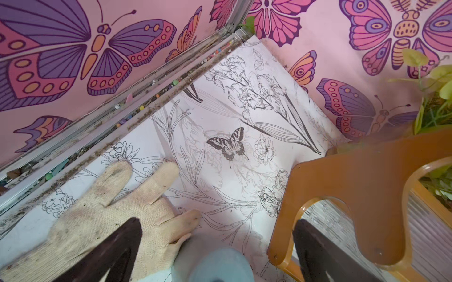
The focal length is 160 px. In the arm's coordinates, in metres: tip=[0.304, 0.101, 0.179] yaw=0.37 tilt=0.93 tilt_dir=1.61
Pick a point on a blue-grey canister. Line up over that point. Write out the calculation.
Blue-grey canister: at (218, 264)
Where the gripper would land: (175, 216)
Error right in the picture: about 0.033 m
Error up in the picture: about -0.039 m
Picture right, in the arm's axes = (cos(yaw), sin(yaw)) = (cos(0.37), sin(0.37)) = (0.932, 0.362)
Picture up, in the arm's axes = (-sin(yaw), cos(yaw)) = (-0.362, 0.932)
Move = error right * picture right + error up * picture up = 0.033 * (0.932, 0.362) + (-0.039) * (-0.362, 0.932) = (0.045, -0.024) m
Goal = tip + move = (0.304, 0.101) + (0.045, -0.024) = (0.349, 0.077) m
Distance to move = sqrt(0.045^2 + (-0.024)^2) = 0.051 m
Lined up to begin with (within 0.02 m)? 0.051 >= 0.02, so no
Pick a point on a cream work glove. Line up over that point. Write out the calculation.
Cream work glove: at (110, 207)
Where the gripper would land: (175, 216)
Error right in the picture: about -0.084 m
Error up in the picture: about 0.011 m
Picture right, in the arm's axes = (cos(yaw), sin(yaw)) = (cos(0.37), sin(0.37)) = (0.932, 0.362)
Picture up, in the arm's axes = (-sin(yaw), cos(yaw)) = (-0.362, 0.932)
Move = error right * picture right + error up * picture up = -0.084 * (0.932, 0.362) + 0.011 * (-0.362, 0.932) = (-0.082, -0.020) m
Goal = tip + move = (0.304, 0.101) + (-0.082, -0.020) = (0.222, 0.081) m
Distance to move = sqrt((-0.082)^2 + (-0.020)^2) = 0.084 m
Lined up to begin with (within 0.02 m)? 0.084 >= 0.02, so no
